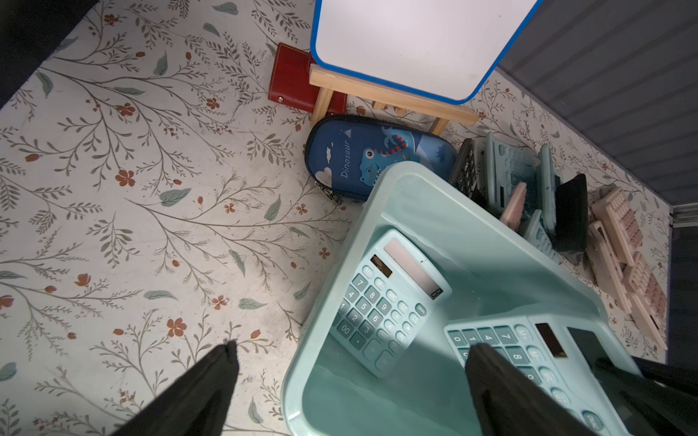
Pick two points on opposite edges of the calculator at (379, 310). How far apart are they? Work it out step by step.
Real size: about 14.5 cm
Endpoints: (348, 350), (423, 254)
Apparent size = sqrt((423 - 348)^2 + (350 - 254)^2) = 122 px
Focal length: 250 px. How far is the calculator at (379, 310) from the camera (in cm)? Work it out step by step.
Distance = focal length * real size / apparent size = 250 * 14.5 / 122 = 29.7 cm
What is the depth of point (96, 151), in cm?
26.6
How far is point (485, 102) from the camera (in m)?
0.458
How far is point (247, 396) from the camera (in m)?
0.275
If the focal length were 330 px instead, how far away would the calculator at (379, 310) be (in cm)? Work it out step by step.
Distance = focal length * real size / apparent size = 330 * 14.5 / 122 = 39.2 cm
